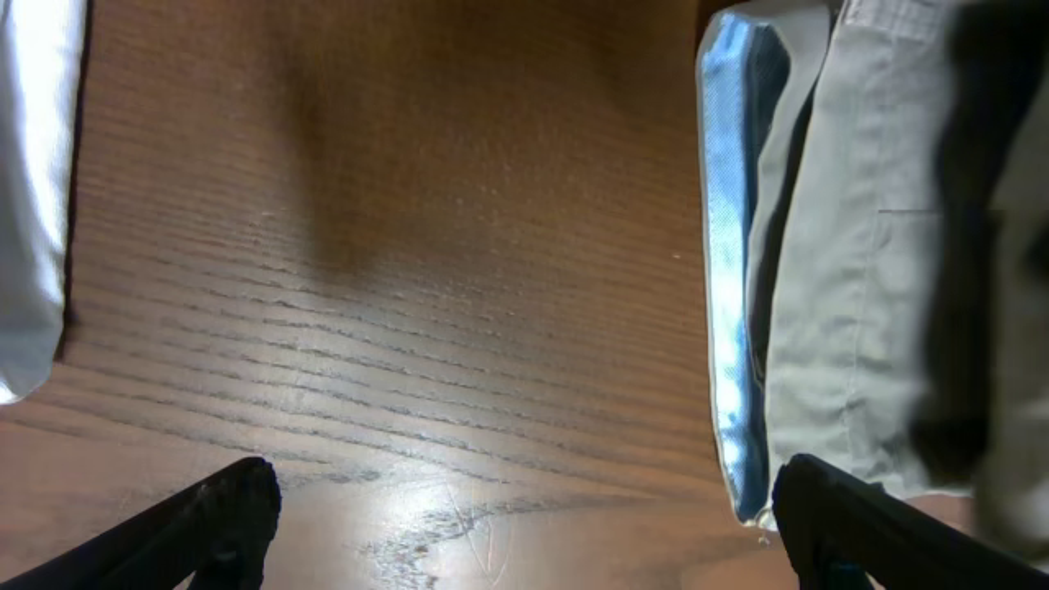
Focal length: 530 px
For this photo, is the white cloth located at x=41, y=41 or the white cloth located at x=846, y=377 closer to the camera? white cloth located at x=41, y=41
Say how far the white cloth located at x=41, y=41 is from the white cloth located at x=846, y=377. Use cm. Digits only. 28.9
